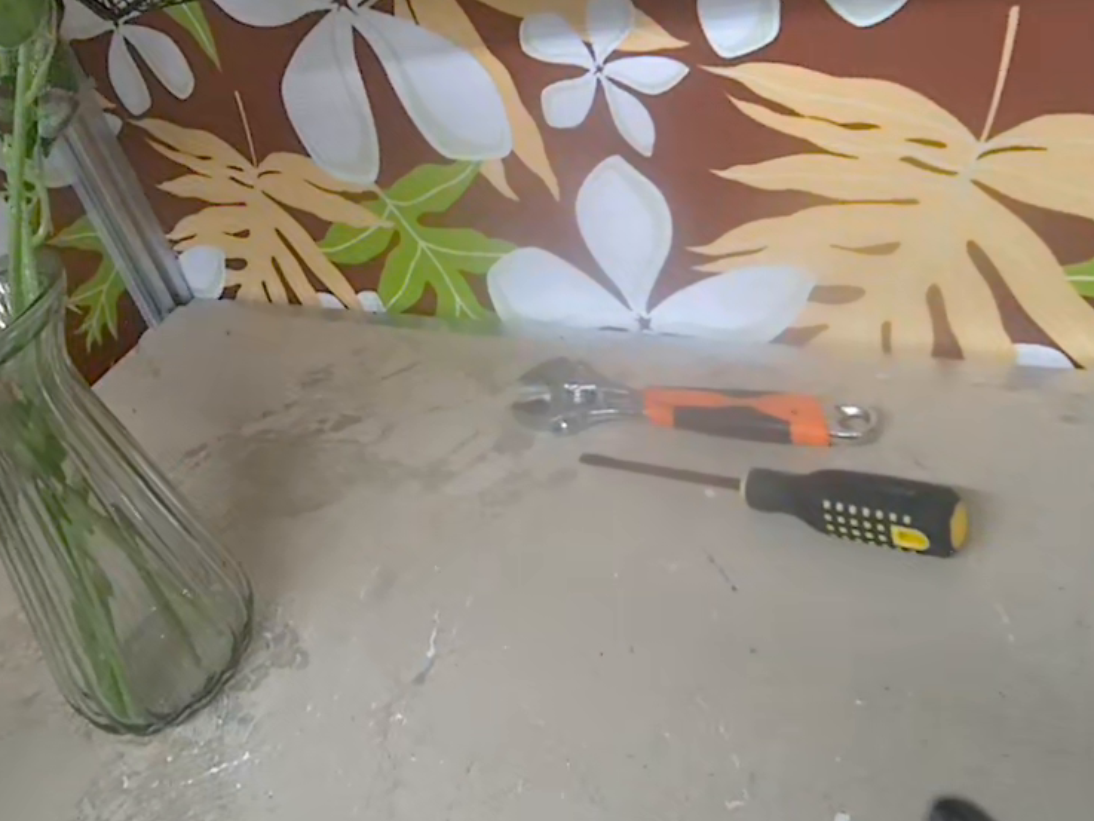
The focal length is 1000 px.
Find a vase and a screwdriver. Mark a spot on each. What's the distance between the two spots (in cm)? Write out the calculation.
Vase: at (131, 587), depth ≈ 48.0 cm
Screwdriver: at (863, 507), depth ≈ 42.9 cm
Offset across the image ≈ 33.2 cm
Depth offset = 48.0 - 42.9 = 5.1 cm
Total distance = sqrt(offset across the image^2 + depth offset^2) = sqrt(33.2^2 + 5.1^2) = 33.6 cm
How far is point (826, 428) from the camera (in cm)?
49.3
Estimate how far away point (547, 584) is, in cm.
48.8
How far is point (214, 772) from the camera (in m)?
0.469
